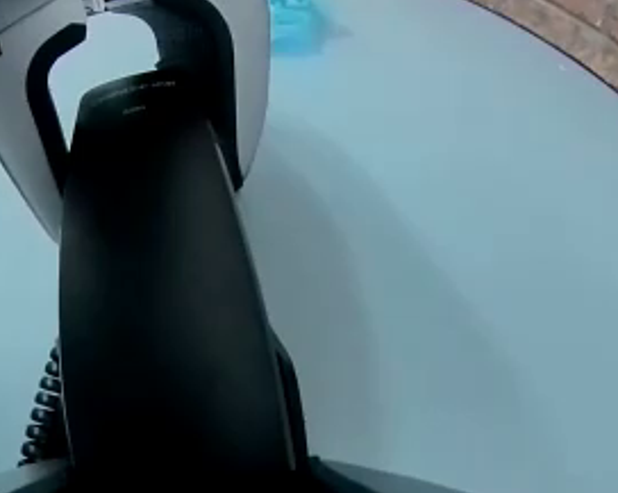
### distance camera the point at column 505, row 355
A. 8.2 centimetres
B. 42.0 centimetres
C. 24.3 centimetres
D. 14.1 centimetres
D

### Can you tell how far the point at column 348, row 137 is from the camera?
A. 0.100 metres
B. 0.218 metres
B

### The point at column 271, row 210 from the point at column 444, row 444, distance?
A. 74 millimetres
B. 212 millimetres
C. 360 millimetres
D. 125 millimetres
D

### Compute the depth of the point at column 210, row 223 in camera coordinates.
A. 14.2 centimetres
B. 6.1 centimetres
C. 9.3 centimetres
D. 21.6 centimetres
C

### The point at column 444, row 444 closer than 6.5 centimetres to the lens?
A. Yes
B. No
B

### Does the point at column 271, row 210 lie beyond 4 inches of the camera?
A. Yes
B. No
A

